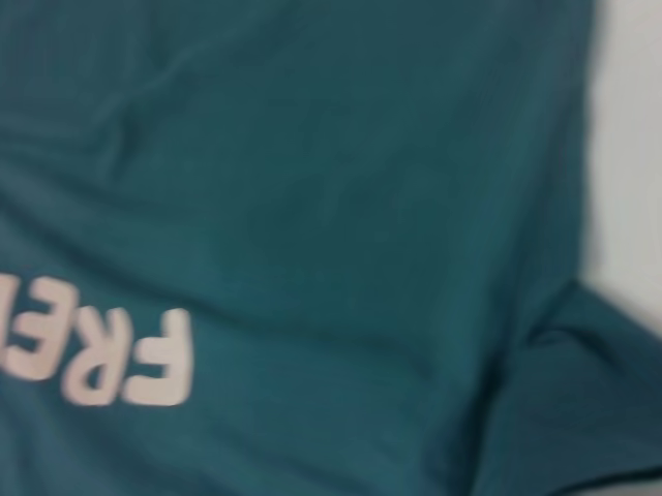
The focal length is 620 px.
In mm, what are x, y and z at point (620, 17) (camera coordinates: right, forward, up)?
(131, 294, 109)

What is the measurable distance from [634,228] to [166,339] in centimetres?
22.1

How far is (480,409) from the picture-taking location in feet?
0.845

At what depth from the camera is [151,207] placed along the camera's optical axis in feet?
1.114

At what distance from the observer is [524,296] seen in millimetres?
266

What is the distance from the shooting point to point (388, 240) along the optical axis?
0.962ft

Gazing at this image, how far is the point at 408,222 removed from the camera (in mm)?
293

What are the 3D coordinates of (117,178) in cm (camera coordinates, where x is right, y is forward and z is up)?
(-12.2, 35.2, 4.1)

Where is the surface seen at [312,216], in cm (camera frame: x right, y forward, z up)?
(-1.2, 30.9, 1.7)

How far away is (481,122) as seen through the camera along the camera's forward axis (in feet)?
0.973

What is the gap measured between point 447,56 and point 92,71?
0.213m

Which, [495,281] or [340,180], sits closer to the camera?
[495,281]

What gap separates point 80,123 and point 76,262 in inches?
3.40

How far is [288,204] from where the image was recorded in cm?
31.5

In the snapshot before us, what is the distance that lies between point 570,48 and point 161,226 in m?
0.221

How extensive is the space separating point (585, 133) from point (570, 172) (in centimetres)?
2.0

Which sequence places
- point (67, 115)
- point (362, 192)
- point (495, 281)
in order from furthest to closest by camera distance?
point (67, 115)
point (362, 192)
point (495, 281)

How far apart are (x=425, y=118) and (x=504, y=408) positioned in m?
0.141

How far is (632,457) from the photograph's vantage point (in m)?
0.235

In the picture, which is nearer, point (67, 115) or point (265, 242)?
point (265, 242)

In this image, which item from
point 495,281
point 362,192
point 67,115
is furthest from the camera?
point 67,115

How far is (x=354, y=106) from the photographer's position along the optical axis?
1.051 ft

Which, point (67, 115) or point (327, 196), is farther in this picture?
point (67, 115)
